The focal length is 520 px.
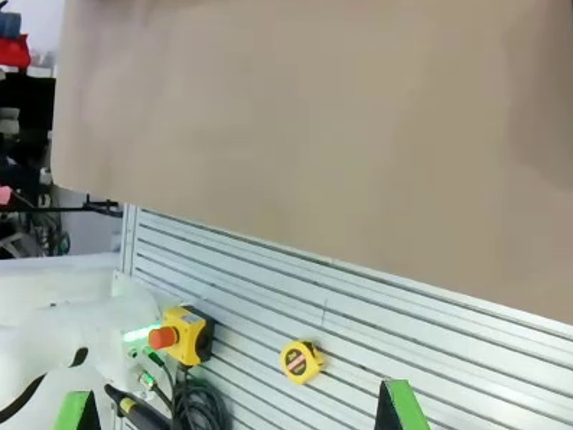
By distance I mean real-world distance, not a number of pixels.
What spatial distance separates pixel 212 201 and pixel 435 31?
0.342 m

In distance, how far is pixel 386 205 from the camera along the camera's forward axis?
1.628 ft

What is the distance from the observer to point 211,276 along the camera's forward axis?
86.9 cm

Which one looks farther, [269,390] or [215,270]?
[215,270]

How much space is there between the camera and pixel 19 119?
5.551ft

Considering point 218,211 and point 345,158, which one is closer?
point 345,158

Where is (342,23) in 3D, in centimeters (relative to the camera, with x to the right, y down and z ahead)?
(6.1, -19.8, 52.0)

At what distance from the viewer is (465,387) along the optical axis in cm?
57.6

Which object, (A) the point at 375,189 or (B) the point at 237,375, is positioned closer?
(A) the point at 375,189

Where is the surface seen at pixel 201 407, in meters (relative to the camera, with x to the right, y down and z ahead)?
(-0.144, 0.334, 0.860)

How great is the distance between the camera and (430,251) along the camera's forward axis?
1.532ft

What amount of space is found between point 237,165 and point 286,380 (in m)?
0.343

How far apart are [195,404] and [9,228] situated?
313.4 cm

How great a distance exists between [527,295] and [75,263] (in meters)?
2.002

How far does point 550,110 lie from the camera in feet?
1.280

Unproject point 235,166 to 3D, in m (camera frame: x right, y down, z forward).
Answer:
(-0.060, -0.058, 0.628)

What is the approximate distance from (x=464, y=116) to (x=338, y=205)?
15.9 centimetres

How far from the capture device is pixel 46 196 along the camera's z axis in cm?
302.0

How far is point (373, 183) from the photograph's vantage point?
1.656ft

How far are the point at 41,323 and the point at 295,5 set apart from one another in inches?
24.74

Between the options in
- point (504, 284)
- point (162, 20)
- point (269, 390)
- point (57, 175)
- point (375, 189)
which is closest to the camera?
point (504, 284)

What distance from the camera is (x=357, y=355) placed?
68.1 cm

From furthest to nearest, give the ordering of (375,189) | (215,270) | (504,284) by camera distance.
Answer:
(215,270), (375,189), (504,284)
